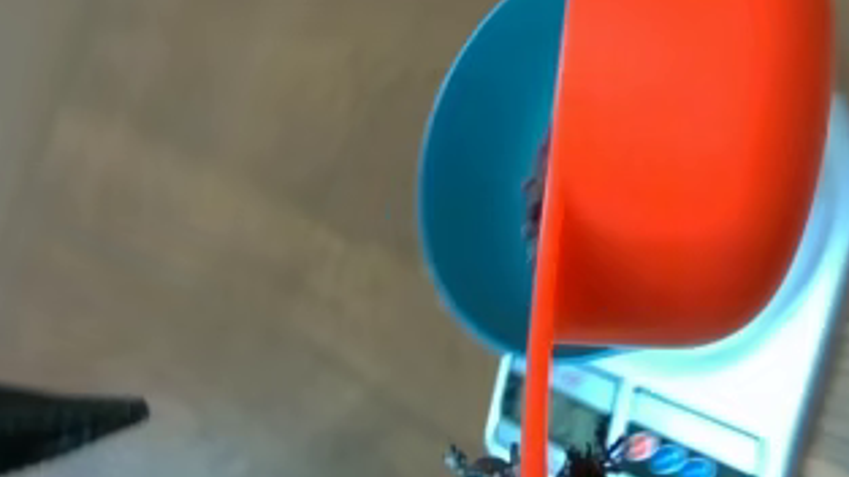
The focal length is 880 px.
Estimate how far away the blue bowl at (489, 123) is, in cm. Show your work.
Actual size ~ 14.1 cm
Edge pixels: (464, 326), (502, 0)
Apparent size = sqrt((502 - 464)**2 + (326 - 0)**2) = 328 px
Depth = focal length * actual size / apparent size = 880 * 14.1 / 328 = 37.8 cm
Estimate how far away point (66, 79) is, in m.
0.922
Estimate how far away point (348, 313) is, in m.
0.552
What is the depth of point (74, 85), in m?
0.914
